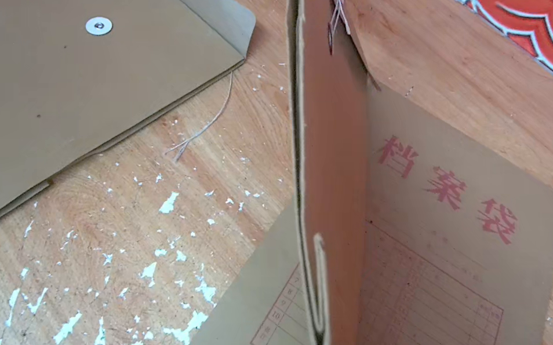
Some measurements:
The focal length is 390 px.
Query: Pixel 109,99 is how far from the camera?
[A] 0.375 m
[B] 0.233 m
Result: [A] 0.375 m
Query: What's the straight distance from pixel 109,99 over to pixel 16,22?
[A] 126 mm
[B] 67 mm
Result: [A] 126 mm
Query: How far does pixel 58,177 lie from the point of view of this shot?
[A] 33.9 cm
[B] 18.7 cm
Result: [A] 33.9 cm
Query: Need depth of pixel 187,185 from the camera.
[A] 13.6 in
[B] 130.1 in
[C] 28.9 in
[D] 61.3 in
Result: [A] 13.6 in
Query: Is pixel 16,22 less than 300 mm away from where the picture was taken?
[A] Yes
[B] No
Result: [B] No
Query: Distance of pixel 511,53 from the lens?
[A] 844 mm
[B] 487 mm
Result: [B] 487 mm
